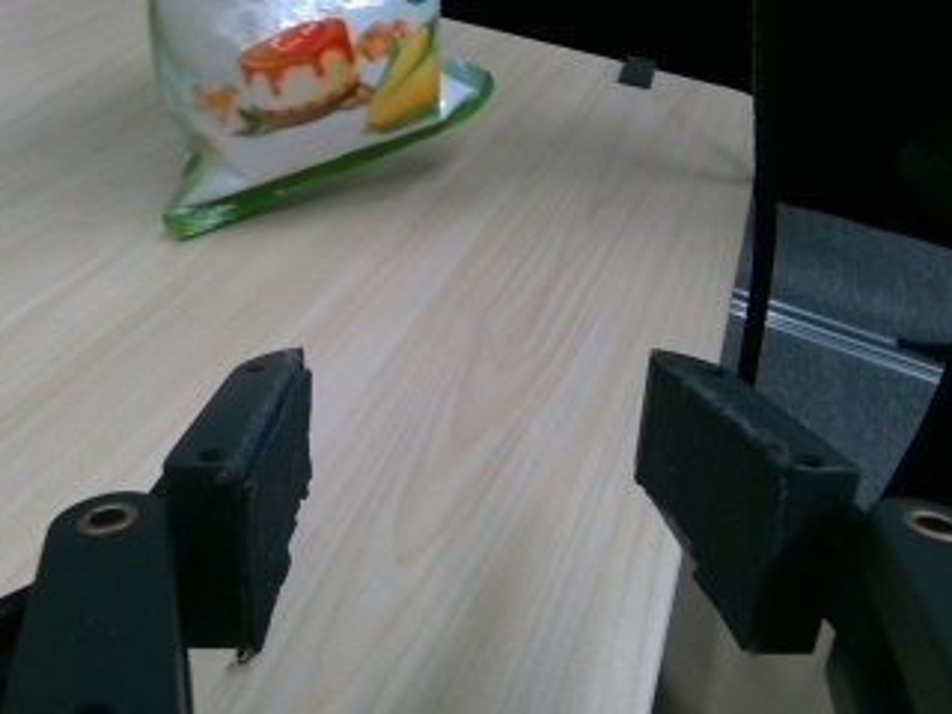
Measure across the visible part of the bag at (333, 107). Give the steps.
Actual span ~ 14.6 cm
Edges: (172, 118), (487, 97)
Span in the image = sqrt((487 - 172)**2 + (118 - 97)**2) = 316 px
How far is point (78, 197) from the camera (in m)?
0.274
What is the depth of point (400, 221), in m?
0.282
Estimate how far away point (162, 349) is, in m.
0.217
